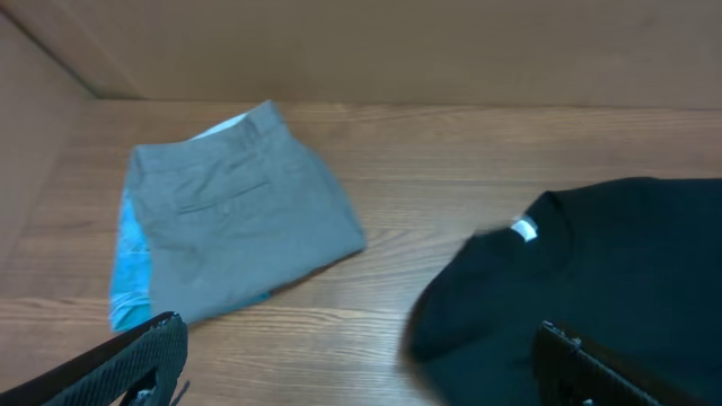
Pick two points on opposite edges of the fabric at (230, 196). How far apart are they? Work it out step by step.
Physical span ≈ 23.2 cm
Endpoints: (210, 136), (264, 292)
Apparent span = sqrt((264 - 210)^2 + (292 - 136)^2) = 165 px
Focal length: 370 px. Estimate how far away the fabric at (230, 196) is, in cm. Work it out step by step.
Distance = focal length * physical span / apparent span = 370 * 23.2 / 165 = 52.0 cm
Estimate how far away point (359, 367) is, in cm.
47.8
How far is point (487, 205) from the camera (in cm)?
58.3
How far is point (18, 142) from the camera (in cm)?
56.7
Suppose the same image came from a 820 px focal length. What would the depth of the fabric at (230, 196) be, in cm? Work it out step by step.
Distance = focal length * physical span / apparent span = 820 * 23.2 / 165 = 115.3 cm
